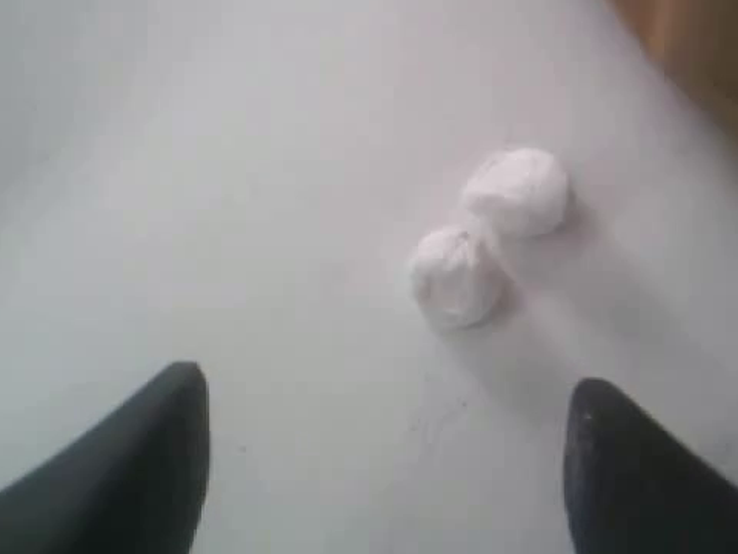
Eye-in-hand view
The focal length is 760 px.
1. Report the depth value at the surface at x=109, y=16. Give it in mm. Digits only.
214
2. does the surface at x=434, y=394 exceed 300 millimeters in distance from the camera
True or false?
False.
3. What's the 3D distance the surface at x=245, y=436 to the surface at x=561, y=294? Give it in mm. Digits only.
86
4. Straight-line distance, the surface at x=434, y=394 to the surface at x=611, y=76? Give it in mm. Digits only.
91
